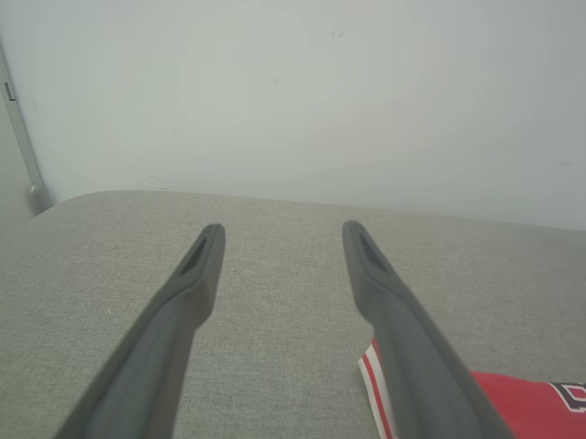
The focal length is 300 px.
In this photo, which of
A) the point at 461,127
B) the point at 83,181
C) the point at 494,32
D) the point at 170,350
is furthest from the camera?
the point at 83,181

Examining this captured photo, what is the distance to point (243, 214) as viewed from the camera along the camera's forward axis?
1.396 ft

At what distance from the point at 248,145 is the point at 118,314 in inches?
18.12

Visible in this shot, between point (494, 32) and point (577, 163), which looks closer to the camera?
point (494, 32)

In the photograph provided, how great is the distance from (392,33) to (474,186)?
37.6 centimetres

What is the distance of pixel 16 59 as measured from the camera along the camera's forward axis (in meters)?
0.572

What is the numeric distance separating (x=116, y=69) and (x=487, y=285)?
71.8 centimetres

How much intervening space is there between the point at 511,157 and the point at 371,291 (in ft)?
2.382

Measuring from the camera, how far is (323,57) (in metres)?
0.547

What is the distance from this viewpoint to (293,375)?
0.218m

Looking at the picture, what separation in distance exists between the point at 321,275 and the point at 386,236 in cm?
12.9

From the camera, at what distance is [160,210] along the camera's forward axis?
16.32 inches

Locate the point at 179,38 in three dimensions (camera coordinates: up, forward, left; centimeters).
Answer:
(34.0, 54.5, 21.2)

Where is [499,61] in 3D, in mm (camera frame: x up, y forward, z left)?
(298, 535, -388)

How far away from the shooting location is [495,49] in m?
0.525

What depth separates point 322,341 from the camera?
24.4 cm

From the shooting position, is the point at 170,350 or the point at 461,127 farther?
the point at 461,127

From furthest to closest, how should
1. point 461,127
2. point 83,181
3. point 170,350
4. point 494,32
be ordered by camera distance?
1. point 83,181
2. point 461,127
3. point 494,32
4. point 170,350

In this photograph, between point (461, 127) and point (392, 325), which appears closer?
point (392, 325)

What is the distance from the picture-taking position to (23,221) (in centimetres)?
66.9

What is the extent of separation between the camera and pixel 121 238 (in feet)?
1.139

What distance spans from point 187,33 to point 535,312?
26.24 inches

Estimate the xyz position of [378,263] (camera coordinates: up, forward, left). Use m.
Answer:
(-0.012, 0.085, -0.024)
